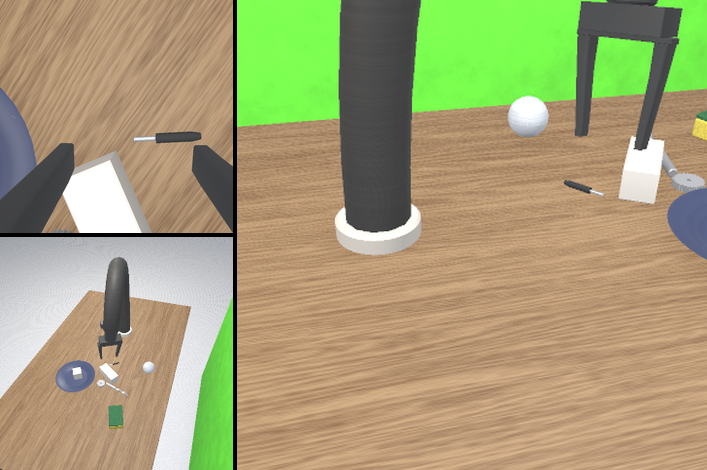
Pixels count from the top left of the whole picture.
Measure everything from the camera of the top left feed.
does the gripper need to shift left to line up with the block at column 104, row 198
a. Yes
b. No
a. Yes
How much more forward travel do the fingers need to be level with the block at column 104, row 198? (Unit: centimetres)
2.6 centimetres
